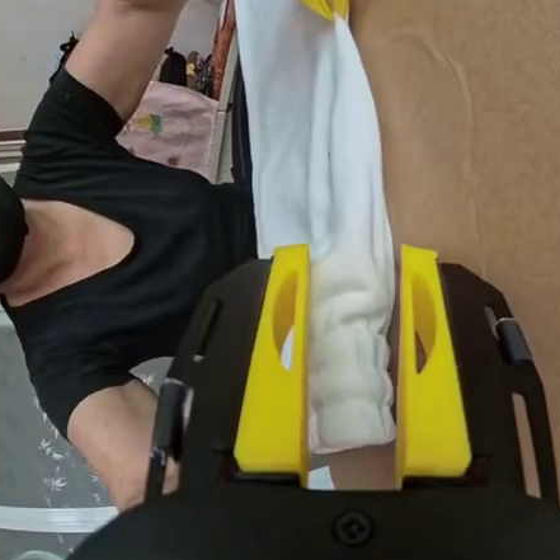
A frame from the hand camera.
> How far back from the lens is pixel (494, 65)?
0.139 meters.
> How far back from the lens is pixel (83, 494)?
1.399 meters.
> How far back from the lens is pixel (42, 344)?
0.506 meters.
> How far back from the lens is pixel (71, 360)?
0.509 meters.
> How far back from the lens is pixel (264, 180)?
0.470 meters.
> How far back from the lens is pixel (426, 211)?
0.204 meters.
